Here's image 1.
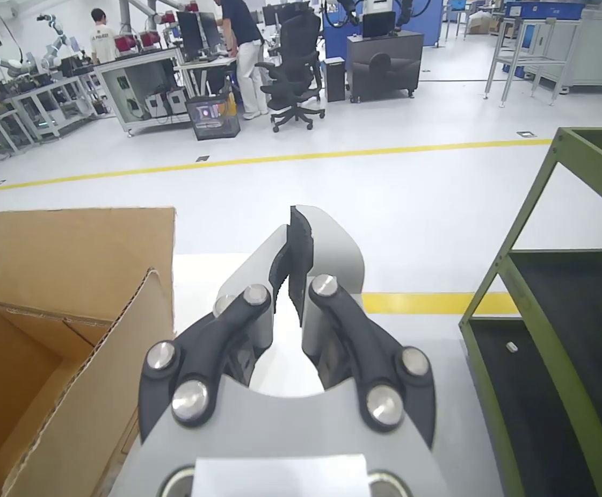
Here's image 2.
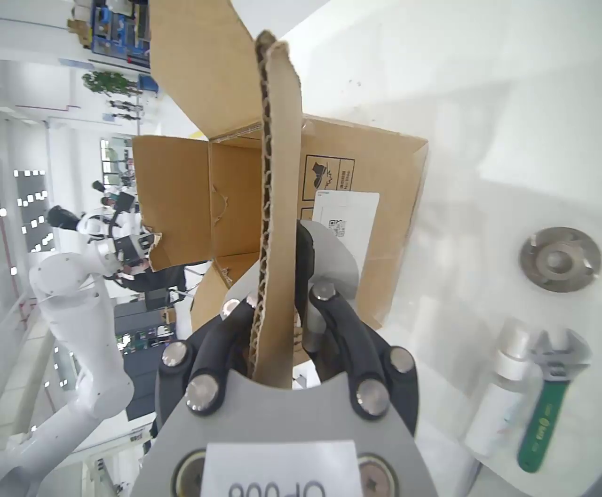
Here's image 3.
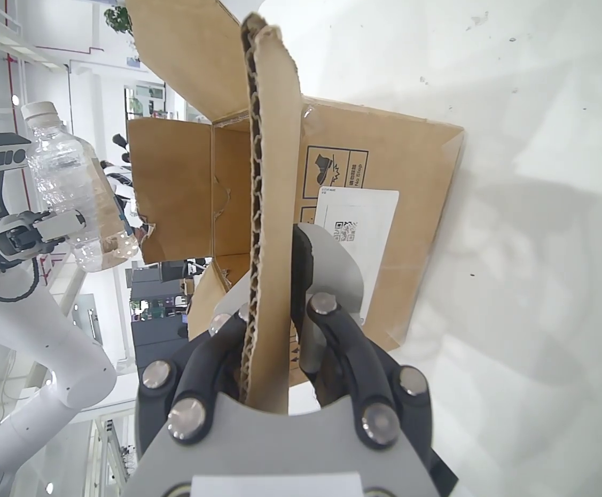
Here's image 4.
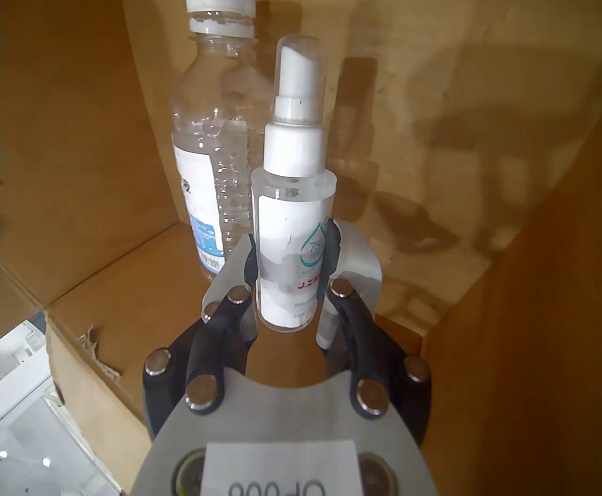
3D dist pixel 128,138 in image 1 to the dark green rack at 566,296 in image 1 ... 4.21 m
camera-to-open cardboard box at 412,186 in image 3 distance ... 0.20 m
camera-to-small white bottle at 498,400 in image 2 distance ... 0.21 m
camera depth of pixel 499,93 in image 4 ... 0.08 m
